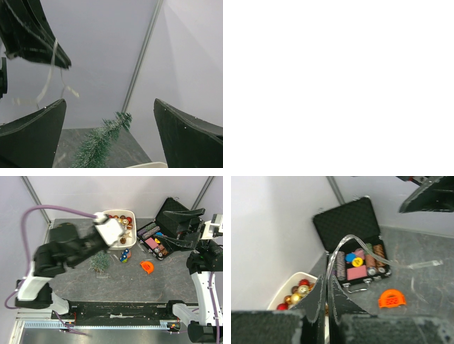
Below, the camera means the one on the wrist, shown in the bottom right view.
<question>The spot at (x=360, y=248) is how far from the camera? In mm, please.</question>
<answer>The camera is 903 mm from the spot at (x=360, y=248).</answer>
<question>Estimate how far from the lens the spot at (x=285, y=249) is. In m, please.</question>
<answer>I'd estimate 0.830 m.</answer>
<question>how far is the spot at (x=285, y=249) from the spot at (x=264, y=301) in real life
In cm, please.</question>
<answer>Approximately 26.0 cm.</answer>
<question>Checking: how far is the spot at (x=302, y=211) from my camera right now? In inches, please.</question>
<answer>About 33.6 in.</answer>
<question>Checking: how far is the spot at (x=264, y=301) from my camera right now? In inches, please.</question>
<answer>31.9 in.</answer>
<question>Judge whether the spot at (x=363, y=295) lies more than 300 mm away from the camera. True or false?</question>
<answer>True</answer>
